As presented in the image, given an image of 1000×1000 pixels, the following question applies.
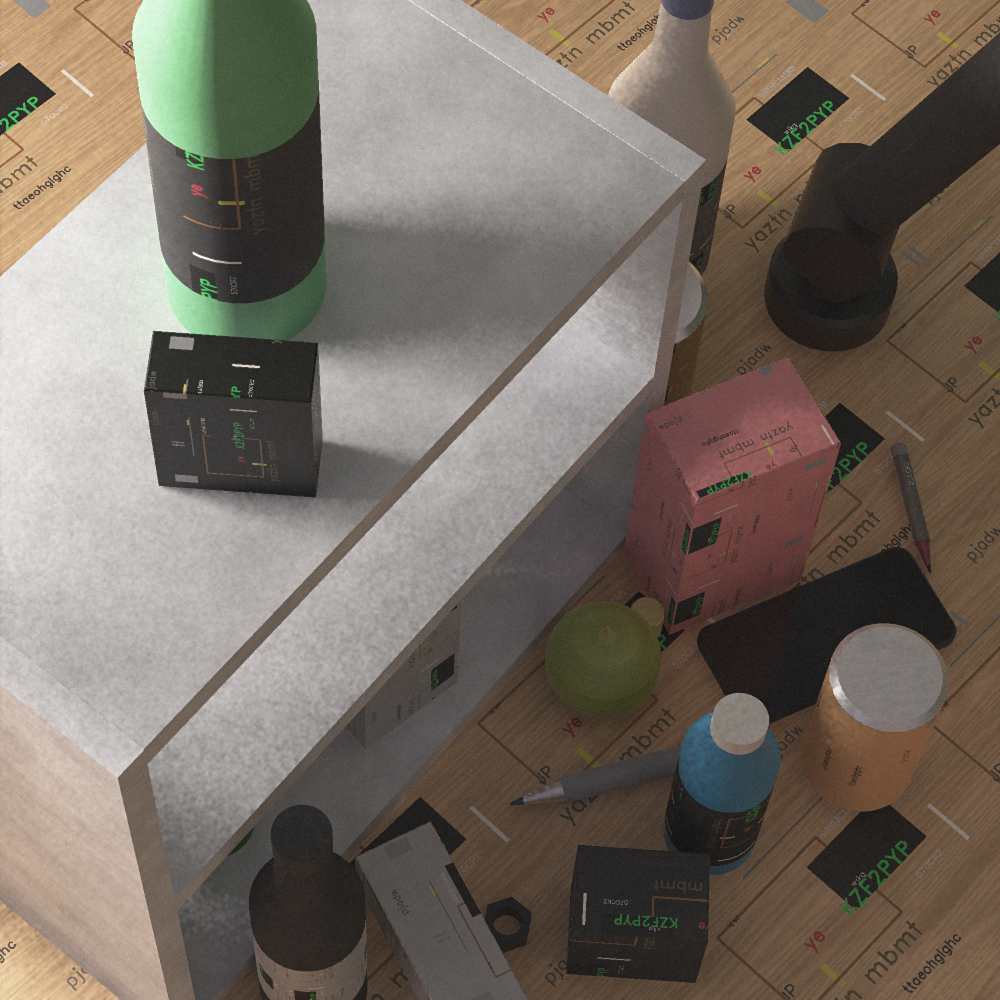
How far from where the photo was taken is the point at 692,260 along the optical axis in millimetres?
1652

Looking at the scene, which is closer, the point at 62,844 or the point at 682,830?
the point at 62,844

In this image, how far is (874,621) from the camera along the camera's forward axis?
160.5 cm

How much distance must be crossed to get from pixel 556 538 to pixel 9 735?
486 millimetres

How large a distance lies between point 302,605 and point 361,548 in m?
0.045

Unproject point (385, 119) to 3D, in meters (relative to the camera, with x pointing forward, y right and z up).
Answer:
(1.311, -0.056, 0.188)

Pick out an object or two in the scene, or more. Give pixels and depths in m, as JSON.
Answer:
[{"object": "box", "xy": [638, 913], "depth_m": 1.445}]

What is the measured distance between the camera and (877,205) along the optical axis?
5.199 ft

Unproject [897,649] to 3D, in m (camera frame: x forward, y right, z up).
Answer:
(1.469, 0.220, -0.083)

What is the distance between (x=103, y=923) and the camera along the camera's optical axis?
4.488 ft

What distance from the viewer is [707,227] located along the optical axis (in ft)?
5.355

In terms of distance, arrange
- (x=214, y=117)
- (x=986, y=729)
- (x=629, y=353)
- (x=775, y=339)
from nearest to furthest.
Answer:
(x=214, y=117) < (x=629, y=353) < (x=986, y=729) < (x=775, y=339)

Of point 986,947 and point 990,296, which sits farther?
point 990,296

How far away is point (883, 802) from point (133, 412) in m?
0.548

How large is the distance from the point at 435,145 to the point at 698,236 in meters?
0.361

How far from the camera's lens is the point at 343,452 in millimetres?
1219

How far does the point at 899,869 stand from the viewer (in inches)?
60.51

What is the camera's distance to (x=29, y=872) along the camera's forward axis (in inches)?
55.09
